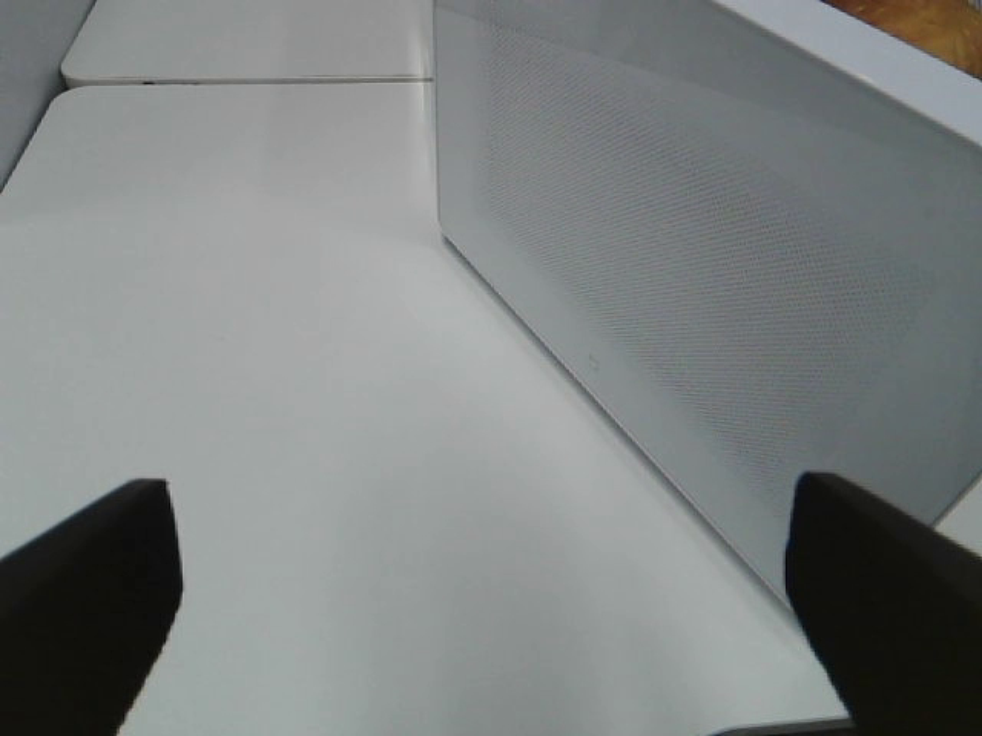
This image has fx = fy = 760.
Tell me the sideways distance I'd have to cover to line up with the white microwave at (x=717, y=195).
right by 9.0 cm
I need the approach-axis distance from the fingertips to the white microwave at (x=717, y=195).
18.7 cm
